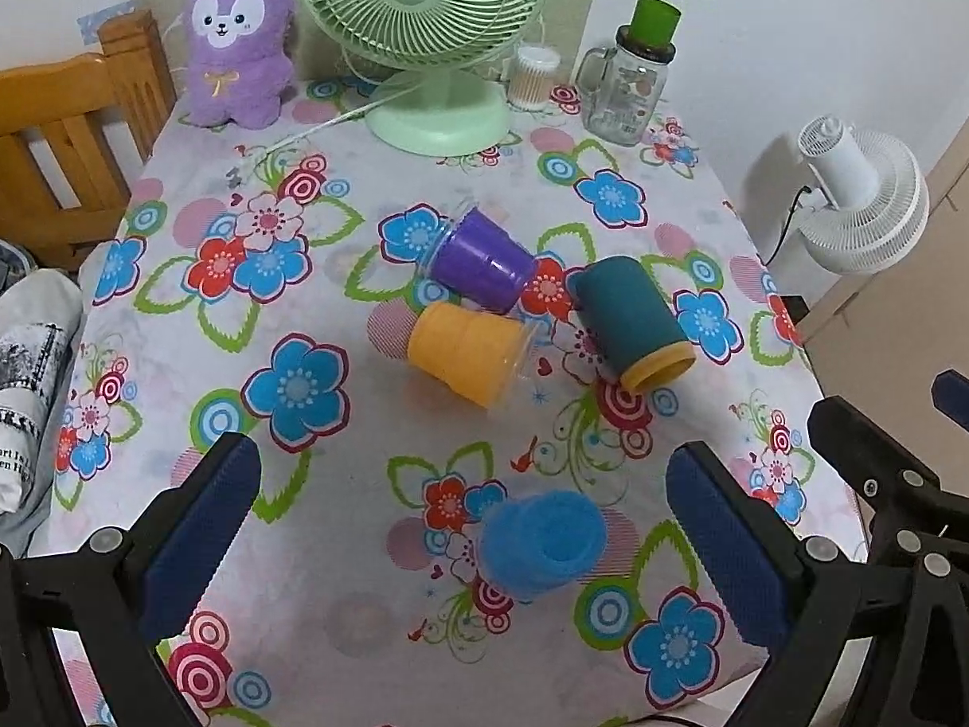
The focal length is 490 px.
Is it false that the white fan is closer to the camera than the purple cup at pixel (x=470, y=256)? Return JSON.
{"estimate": "yes"}
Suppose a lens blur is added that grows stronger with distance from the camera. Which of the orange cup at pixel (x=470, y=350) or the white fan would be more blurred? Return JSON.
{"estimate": "the white fan"}
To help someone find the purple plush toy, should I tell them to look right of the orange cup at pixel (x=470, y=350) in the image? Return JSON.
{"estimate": "no"}
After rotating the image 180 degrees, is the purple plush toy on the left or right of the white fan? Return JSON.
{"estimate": "right"}
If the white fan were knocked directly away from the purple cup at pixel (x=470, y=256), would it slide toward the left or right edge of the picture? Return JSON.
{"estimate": "right"}
